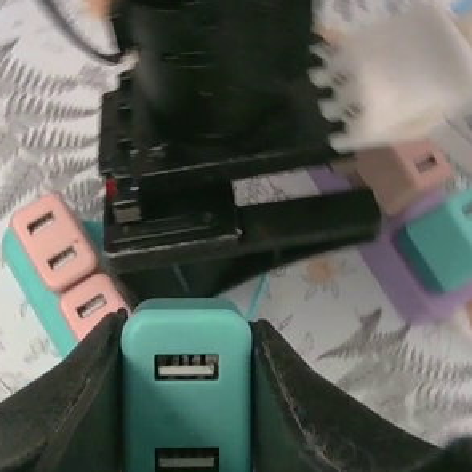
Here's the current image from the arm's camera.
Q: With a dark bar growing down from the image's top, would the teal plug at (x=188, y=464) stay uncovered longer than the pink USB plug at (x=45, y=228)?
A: Yes
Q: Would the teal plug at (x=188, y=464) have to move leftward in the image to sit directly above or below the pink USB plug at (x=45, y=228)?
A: Yes
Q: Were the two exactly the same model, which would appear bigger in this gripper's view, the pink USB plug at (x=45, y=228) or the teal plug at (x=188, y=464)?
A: The teal plug
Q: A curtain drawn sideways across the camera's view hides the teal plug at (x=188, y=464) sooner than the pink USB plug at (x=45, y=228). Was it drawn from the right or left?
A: Right
